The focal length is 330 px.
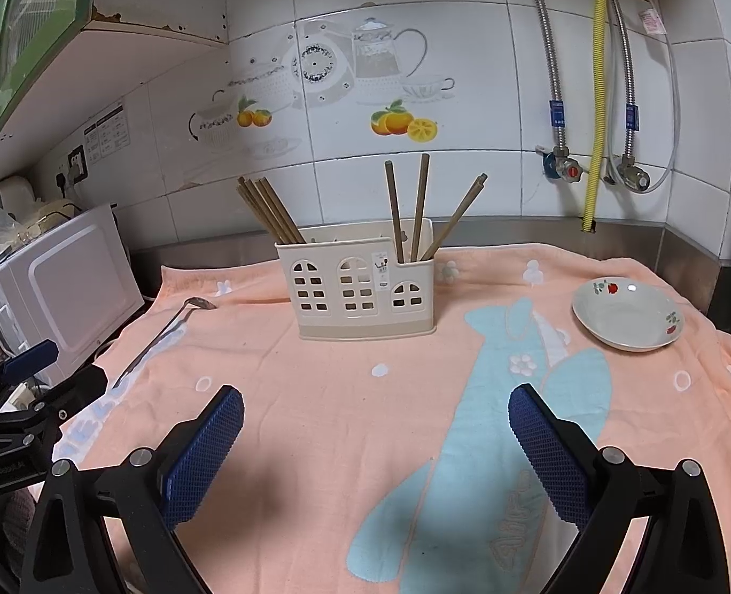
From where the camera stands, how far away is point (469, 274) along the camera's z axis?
1.673ft

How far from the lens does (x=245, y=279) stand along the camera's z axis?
1.899ft

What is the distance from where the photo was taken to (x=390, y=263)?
38.6 centimetres

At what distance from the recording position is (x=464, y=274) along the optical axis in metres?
0.51

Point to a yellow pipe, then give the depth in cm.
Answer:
(598, 66), 28.6 cm

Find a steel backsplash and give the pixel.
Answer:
[525, 231]

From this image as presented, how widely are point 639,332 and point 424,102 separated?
456 mm

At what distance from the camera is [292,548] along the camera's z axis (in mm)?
203

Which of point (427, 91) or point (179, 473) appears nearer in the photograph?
point (179, 473)

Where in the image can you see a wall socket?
(75, 161)

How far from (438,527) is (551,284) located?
418 millimetres

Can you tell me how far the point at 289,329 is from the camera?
1.585 feet

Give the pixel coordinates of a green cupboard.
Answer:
(11,39)

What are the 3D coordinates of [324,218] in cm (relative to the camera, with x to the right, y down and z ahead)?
(-6.9, -13.1, 54.1)

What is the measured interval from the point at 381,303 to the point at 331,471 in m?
0.22

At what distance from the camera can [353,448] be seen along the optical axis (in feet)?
0.96

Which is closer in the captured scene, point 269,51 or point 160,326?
point 269,51

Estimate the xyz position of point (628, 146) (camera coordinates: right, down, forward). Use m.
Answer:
(0.407, -0.236, 0.349)

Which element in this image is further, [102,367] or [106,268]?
[106,268]

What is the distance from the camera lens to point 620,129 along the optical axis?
0.35m

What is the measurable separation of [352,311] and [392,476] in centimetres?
21.9
